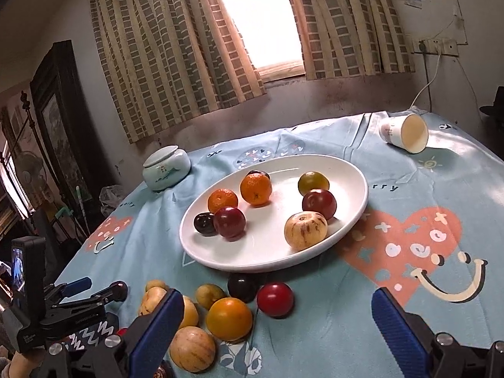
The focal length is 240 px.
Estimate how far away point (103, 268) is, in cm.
33.8
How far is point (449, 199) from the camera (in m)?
0.240
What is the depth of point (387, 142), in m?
0.425
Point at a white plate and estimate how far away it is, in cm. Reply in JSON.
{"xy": [264, 250], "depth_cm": 26.8}
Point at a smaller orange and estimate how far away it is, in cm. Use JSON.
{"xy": [221, 198], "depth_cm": 32.9}
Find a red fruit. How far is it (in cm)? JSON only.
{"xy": [274, 298], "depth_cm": 19.1}
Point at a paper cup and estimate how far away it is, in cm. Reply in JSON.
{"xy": [407, 132], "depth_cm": 34.4}
